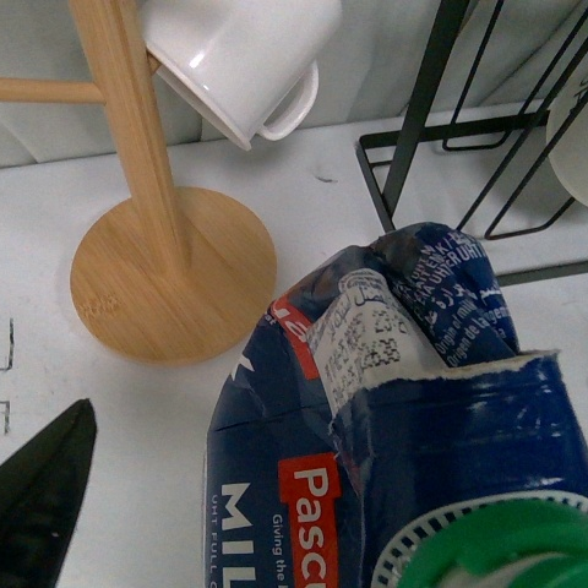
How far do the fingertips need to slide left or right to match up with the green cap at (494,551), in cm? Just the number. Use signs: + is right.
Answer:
+1.7
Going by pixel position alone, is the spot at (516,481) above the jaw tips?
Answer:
no
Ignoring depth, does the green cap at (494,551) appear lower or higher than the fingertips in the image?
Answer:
lower
